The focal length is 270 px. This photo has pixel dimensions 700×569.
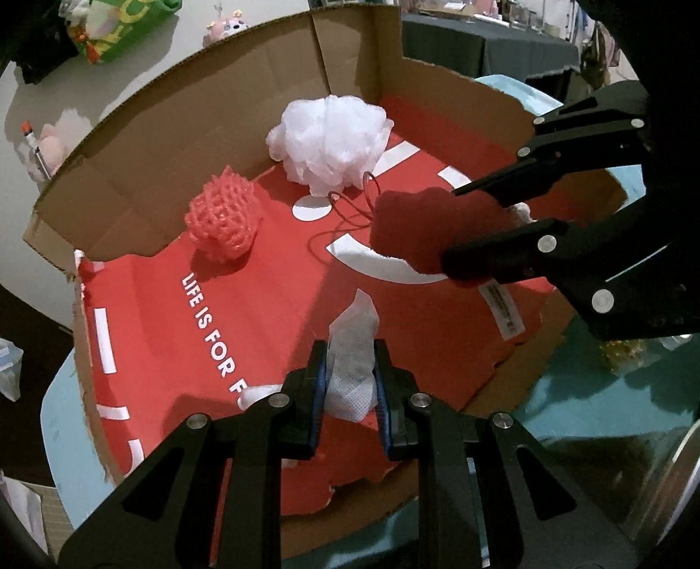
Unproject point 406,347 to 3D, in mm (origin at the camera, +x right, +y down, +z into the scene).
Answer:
(33, 38, 148)

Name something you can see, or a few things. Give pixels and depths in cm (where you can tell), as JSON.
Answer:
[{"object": "white mesh cloth", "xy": [352, 345]}, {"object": "open cardboard box", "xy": [131, 175], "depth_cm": 15.2}, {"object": "coral mesh ball", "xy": [223, 219]}, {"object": "white bath pouf", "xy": [332, 135], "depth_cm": 17.1}, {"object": "dark red fuzzy sponge", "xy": [411, 227], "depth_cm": 11.5}]

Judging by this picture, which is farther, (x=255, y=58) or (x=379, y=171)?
(x=379, y=171)

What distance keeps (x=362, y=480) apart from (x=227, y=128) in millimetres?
264

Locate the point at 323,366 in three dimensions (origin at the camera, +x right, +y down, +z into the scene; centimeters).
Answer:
(-0.9, 3.3, 9.9)

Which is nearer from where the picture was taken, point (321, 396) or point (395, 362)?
point (321, 396)

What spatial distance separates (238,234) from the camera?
0.537 ft

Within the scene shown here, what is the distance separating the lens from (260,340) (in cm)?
16.3

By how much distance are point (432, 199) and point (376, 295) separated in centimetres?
7.3

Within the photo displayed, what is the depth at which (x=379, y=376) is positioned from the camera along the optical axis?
91mm

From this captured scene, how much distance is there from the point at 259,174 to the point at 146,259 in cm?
14.0

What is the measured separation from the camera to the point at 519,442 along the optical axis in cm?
5.3

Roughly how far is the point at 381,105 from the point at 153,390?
0.34 m

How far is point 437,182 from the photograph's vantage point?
0.21m

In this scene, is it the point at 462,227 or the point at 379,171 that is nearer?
the point at 462,227

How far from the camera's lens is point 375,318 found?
0.12 metres

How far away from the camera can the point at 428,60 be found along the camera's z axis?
1.936ft

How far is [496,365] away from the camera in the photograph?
129 millimetres
